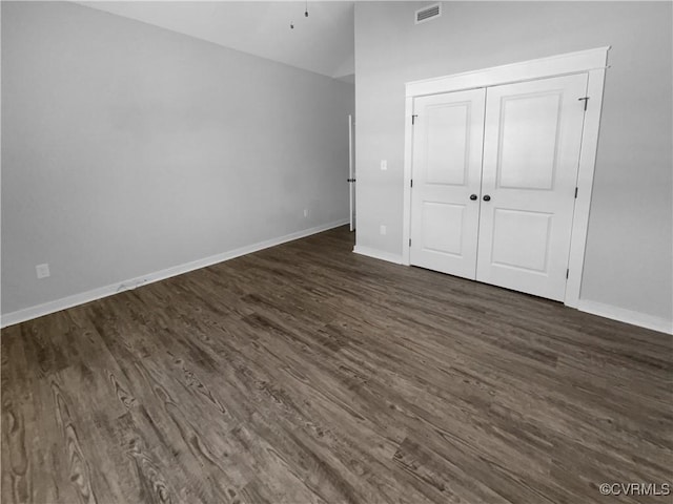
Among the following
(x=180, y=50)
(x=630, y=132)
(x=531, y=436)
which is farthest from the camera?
(x=180, y=50)

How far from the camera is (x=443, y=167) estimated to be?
3.71 m

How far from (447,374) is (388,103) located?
125 inches

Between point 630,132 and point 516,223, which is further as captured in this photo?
point 516,223

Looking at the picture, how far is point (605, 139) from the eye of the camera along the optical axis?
270 centimetres

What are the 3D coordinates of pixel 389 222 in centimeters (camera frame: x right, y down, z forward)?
(69, -39, 436)

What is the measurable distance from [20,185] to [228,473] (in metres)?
3.12

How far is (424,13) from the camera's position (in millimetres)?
3514

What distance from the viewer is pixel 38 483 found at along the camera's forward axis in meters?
1.51

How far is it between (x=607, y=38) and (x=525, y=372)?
2.61m

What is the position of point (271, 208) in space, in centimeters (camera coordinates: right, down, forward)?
(-101, -68, 524)

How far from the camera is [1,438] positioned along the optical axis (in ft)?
5.78

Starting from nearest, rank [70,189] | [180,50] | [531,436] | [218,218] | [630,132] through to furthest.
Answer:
[531,436], [630,132], [70,189], [180,50], [218,218]

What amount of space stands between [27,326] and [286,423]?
108 inches

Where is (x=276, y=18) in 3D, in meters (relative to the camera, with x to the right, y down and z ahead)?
(-0.74, -2.85, 4.07)

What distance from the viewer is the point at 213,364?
2361 mm

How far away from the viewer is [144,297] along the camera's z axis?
3.51 m

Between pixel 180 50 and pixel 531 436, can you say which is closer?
pixel 531 436

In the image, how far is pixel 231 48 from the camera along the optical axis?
4.35 m

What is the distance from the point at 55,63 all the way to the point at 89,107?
15.9 inches

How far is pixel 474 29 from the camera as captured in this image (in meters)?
3.21

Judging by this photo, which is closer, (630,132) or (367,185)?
(630,132)

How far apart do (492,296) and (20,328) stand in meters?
4.35
